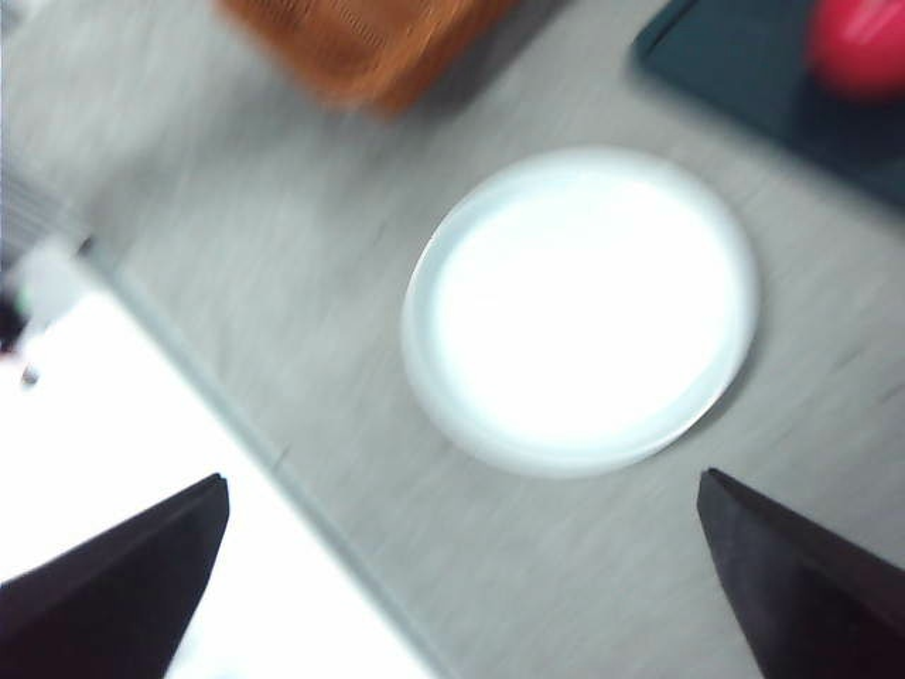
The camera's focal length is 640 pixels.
Prompt: remaining fingertip advance to the white plate at <580, 314>, in millimetres?
Response: The axial distance from the jaws to the white plate at <580, 314> is 234 mm.

Prompt: In the wrist-mounted camera's frame, is an up or a down shift needed to point at the basket at <349, 48>?
Response: In the wrist camera image, pointing straight at the basket at <349, 48> requires the gripper to move up.

Prompt: Looking down the gripper's axis, how far ahead of the tips is the basket at <349, 48>, in millimetres?
Response: The basket at <349, 48> lies ahead of the gripper tips, along the gripper axis, by 417 mm.

